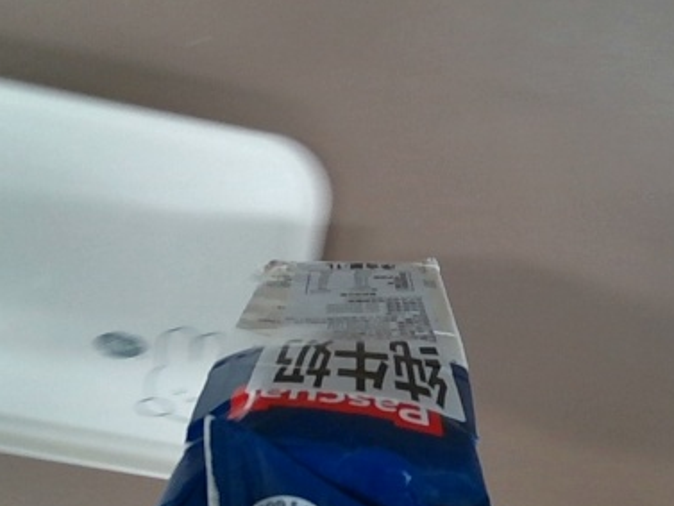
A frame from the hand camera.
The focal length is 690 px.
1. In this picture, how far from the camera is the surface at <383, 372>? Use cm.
It's roughly 16.2cm from the lens.
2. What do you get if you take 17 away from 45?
28
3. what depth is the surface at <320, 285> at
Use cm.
24.4cm, roughly.
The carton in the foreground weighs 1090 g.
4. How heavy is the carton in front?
1090 g
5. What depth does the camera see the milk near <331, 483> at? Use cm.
Roughly 12.1cm.
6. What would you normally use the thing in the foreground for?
It is normally used to store and pour milk.
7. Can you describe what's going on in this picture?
A mostly blue carton with a red Pascual label and a white sticker printed in Chinese appears at the bottom of the view, with its printing upside down. Behind it are a blurry white object with rounded corners and a plain brownish-grey surface.
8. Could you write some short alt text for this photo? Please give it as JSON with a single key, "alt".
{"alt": "A blue Pascual carton with a Chinese sticker, seen upside down beside a blurry white object with rounded corners"}
